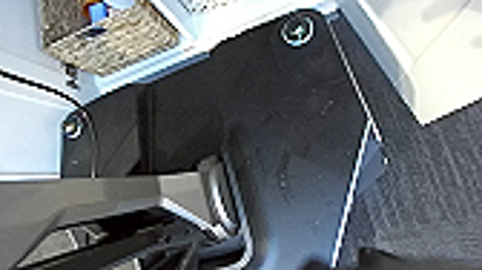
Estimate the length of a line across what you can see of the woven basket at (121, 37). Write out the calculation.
Real size ~ 36.1 cm
Edge pixels: (44, 37), (176, 37)
Size in the image = 176 - 44 = 132 px
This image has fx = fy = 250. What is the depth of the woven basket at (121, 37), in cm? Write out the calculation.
Distance = focal length * real size / size in the image = 250 * 36.1 / 132 = 68.4 cm
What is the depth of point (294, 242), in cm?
37.9
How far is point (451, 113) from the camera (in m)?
0.587
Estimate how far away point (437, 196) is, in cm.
57.7
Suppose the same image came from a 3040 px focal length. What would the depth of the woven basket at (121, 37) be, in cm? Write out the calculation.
Distance = focal length * real size / size in the image = 3040 * 36.1 / 132 = 831.4 cm
